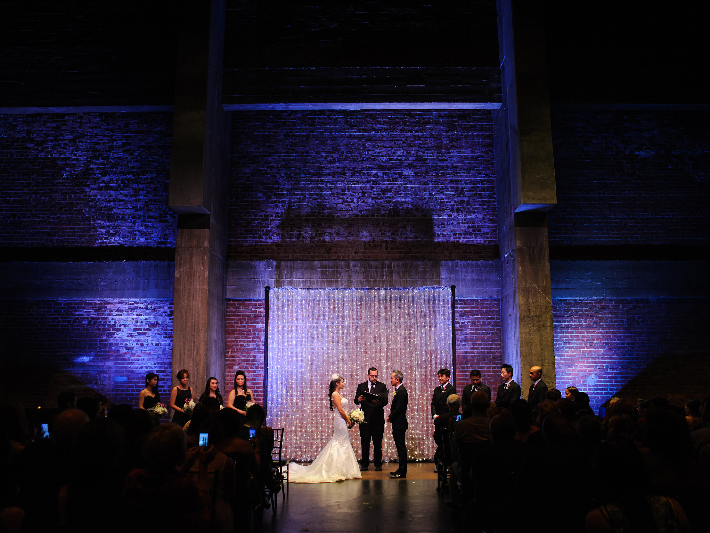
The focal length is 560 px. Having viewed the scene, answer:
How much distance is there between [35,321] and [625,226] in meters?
11.3

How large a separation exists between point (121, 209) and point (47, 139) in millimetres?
2113

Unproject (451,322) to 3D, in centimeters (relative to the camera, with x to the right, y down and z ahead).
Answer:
(180, 104, 1051)

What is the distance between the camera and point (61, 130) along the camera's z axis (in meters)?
11.0

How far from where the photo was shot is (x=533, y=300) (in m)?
9.10

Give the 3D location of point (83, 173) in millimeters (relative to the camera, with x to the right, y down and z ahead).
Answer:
(-5245, -1802, 10851)

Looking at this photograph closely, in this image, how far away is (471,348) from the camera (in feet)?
34.2

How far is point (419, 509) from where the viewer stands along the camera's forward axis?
6.27 m

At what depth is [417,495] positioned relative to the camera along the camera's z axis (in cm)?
711

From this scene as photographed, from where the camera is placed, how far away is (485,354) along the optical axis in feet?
34.1

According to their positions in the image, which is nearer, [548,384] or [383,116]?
[548,384]

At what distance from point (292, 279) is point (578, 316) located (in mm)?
5358

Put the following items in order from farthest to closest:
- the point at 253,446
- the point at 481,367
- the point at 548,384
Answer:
the point at 481,367, the point at 548,384, the point at 253,446

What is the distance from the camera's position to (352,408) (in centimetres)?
1027

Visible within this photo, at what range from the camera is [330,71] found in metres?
10.3

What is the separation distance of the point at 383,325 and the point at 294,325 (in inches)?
65.5

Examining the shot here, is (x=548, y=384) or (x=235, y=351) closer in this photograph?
(x=548, y=384)

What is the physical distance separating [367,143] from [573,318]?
5121 mm

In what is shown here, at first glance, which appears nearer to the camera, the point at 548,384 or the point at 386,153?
the point at 548,384

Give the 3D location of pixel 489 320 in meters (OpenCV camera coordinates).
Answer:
(2.51, 1.02, 10.52)

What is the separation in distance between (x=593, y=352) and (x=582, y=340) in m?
0.31

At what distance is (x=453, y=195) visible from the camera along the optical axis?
1098cm

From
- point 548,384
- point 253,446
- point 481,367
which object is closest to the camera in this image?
point 253,446
